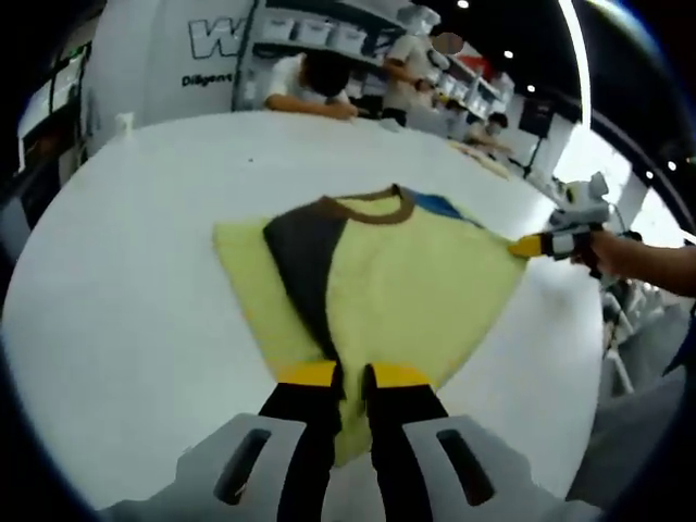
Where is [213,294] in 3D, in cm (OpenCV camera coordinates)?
(-11.6, 2.5, 16.6)

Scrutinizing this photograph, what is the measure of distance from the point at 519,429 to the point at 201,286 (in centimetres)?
30.4

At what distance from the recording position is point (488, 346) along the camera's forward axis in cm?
18.8

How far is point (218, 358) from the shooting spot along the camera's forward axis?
12.9 centimetres

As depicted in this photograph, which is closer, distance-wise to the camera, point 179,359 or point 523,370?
point 179,359

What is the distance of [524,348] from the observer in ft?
0.64

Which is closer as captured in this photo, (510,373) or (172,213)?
(510,373)

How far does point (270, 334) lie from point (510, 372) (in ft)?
0.72

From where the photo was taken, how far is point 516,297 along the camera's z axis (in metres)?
0.26

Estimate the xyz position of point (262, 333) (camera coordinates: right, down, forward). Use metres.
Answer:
(-0.065, 0.050, 0.151)

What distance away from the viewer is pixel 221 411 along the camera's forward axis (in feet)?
0.34

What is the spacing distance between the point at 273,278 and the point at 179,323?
88 millimetres

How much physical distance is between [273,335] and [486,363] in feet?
0.60

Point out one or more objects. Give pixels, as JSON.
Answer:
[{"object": "white table", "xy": [131, 272]}, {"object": "pale yellow garment", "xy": [413, 294]}]

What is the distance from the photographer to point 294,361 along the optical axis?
0.14 metres

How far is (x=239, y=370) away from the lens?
128 millimetres

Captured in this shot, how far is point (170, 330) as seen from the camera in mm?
129
